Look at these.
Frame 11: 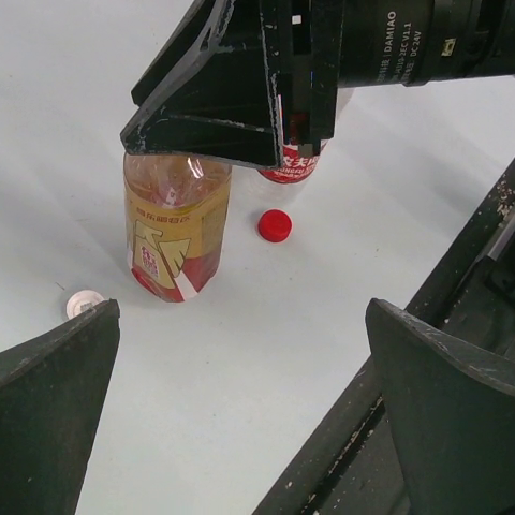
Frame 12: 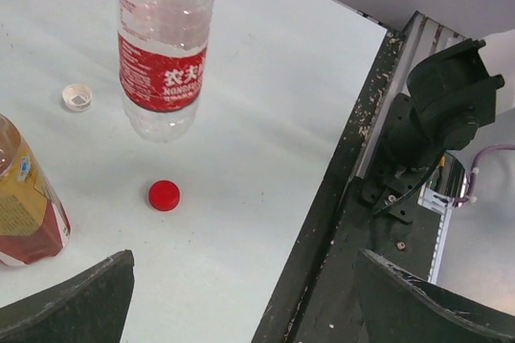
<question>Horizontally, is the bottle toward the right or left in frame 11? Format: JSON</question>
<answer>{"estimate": "left"}</answer>
